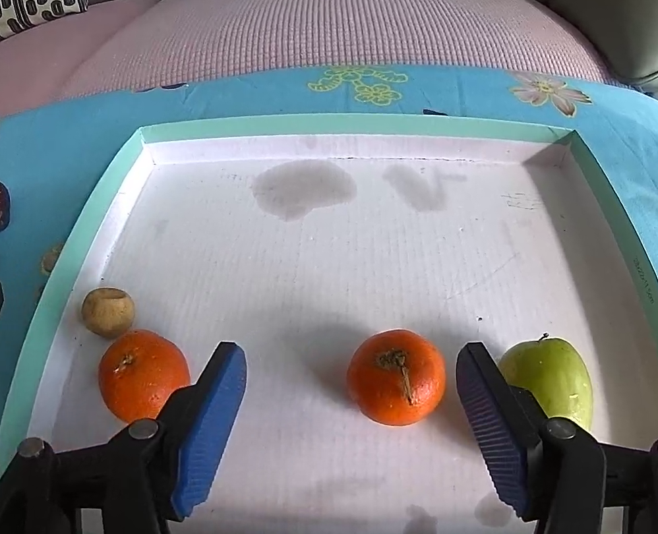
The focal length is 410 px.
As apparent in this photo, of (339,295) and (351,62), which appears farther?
(351,62)

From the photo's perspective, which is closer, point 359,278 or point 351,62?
point 359,278

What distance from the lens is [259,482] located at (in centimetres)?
13.9

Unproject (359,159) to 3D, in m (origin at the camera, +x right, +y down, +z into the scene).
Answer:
(0.019, -0.067, 0.245)

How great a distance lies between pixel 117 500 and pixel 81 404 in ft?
0.432

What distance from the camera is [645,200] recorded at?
0.697ft

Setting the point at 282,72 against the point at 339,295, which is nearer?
the point at 339,295

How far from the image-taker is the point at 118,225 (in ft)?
0.719

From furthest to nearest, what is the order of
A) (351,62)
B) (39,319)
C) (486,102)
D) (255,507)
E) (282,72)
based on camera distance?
(351,62)
(282,72)
(486,102)
(39,319)
(255,507)

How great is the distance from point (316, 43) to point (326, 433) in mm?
369

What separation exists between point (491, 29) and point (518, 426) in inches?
17.93

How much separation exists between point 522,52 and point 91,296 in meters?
0.454

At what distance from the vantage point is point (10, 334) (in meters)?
0.181

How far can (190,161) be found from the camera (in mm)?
251

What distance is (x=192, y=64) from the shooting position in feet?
1.231

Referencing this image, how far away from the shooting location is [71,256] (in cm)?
17.9

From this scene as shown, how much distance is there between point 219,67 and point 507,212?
0.317 meters

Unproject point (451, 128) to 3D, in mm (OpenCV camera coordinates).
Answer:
(73, -83, 226)

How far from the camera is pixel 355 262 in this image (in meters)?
0.198

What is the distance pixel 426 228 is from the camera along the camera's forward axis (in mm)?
209

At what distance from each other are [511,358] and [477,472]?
4.8 cm

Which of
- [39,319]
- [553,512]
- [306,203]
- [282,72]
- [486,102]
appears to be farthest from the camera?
[282,72]

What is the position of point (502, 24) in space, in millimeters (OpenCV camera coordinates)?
(204, -287, 386)
